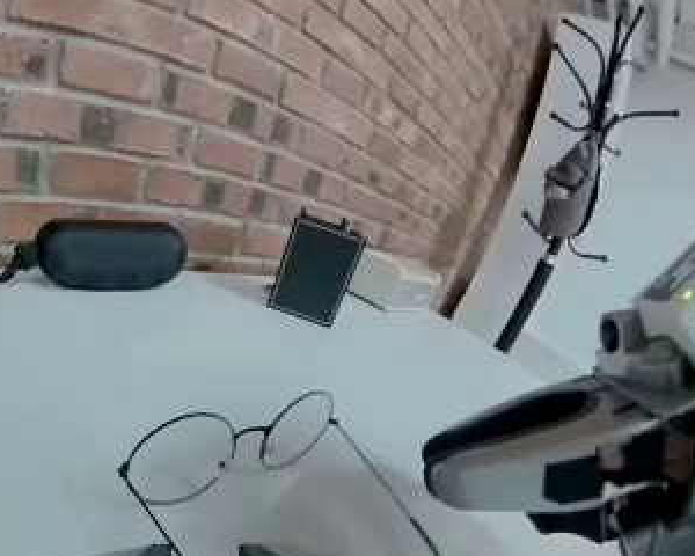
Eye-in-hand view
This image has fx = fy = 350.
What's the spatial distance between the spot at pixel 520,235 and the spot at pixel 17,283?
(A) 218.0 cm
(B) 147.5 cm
B
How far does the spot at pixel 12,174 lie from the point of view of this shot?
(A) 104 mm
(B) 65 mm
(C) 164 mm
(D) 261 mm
D
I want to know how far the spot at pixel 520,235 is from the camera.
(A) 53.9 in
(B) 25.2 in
A
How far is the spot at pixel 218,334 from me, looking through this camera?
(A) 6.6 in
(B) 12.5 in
B
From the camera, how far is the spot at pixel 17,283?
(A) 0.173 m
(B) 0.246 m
B
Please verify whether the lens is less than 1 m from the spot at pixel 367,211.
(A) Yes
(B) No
A
